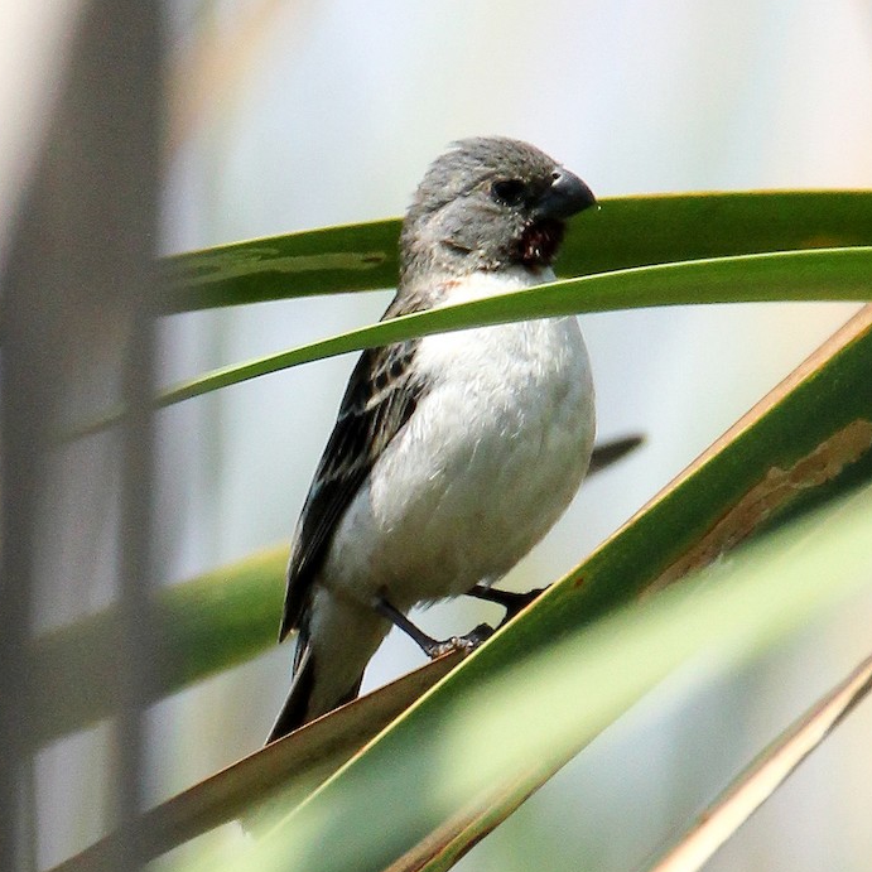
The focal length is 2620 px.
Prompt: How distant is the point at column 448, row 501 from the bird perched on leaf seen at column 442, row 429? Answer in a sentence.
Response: The estimated distance from the point at column 448, row 501 to the bird perched on leaf seen at column 442, row 429 is 1.1 centimeters.

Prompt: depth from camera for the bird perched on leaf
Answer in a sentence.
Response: The camera sees the bird perched on leaf at a depth of 38.2 centimeters.

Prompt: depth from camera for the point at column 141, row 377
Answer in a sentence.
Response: The estimated depth of the point at column 141, row 377 from the camera is 18.8 centimeters.

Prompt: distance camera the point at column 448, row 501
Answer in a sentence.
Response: From the look of it, the point at column 448, row 501 is 38.3 centimeters from the camera.

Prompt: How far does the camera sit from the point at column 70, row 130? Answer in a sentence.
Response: The scene depth at the point at column 70, row 130 is 18.6 centimeters.

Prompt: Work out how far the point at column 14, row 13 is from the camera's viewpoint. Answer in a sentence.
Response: Measured from the camera, the point at column 14, row 13 is 18.7 centimeters away.

